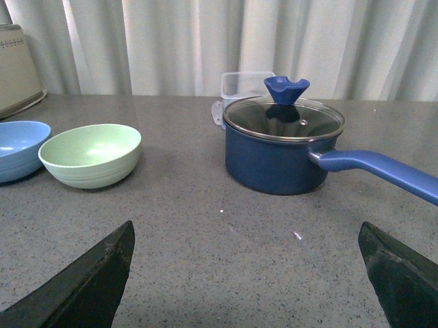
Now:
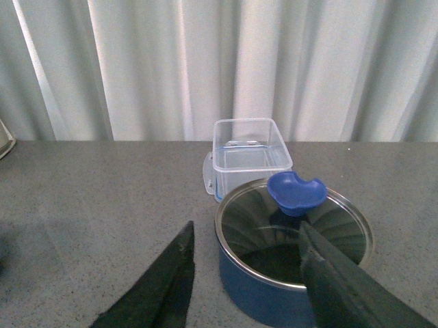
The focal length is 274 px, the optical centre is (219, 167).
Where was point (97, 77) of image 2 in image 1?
[120, 35]
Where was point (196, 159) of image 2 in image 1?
[205, 106]
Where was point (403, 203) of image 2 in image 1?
[382, 136]
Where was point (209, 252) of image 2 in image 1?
[216, 156]
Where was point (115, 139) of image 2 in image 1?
[133, 93]
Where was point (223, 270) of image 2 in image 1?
[228, 151]
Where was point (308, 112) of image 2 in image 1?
[305, 70]
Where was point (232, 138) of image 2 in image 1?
[237, 92]
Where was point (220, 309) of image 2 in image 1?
[225, 184]
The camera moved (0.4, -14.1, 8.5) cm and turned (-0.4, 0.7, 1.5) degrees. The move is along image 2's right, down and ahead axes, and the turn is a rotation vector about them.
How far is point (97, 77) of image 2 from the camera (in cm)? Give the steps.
Match in image 1: (120, 35)
Lens distortion: small
With the camera's turn undone = (120, 35) rotated by (0.4, -0.7, -1.5) degrees = (112, 35)
Disparity in y = 35 − 77 = -42 px
Pixels from centre = 35 − 167 = -132 px
Depth = (focal length × move down − pixels from centre × move ahead) ÷ disparity = (274 × (-14.1) − (-132) × 8.5) ÷ (-42) = (-3863.4 − (-1122)) ÷ (-42) = -2741.4 ÷ (-42) = 65.3 cm
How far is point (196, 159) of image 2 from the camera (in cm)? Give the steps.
Match in image 1: (205, 106)
Lens distortion: small
With the camera's turn undone = (205, 106) rotated by (0.4, -0.7, -1.5) degrees = (200, 104)
Disparity in y = 104 − 159 = -55 px
Pixels from centre = 104 − 167 = -63 px
Depth = (focal length × move down − pixels from centre × move ahead) ÷ disparity = (274 × (-14.1) − (-63) × 8.5) ÷ (-55) = (-3863.4 − (-535.5)) ÷ (-55) = -3327.9 ÷ (-55) = 60.5 cm
